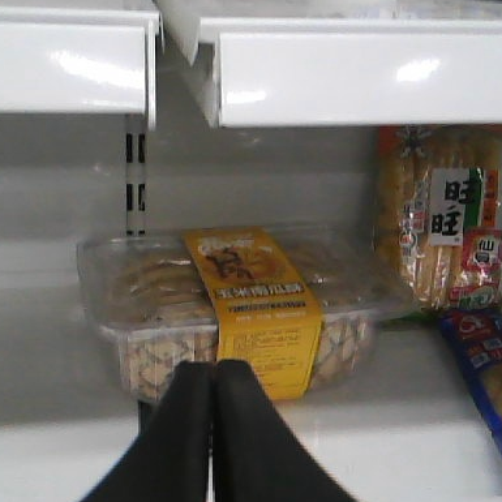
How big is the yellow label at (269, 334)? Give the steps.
Actual size ~ 14.4 cm
Opposite edges: (239, 230), (288, 398)
Size in pixels = sqrt((288 - 239)**2 + (398 - 230)**2) = 175 px
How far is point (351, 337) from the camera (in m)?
0.473
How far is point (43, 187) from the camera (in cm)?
59.7
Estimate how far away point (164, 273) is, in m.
0.491
